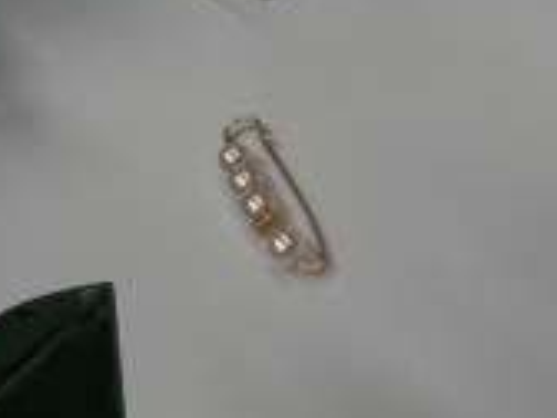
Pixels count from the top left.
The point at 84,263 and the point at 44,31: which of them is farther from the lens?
The point at 44,31 is deeper.
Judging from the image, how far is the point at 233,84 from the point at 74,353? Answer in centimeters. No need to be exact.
Roughly 22 cm in a straight line.
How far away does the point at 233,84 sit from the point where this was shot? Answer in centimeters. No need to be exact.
The point at 233,84 sits about 28 cm away.
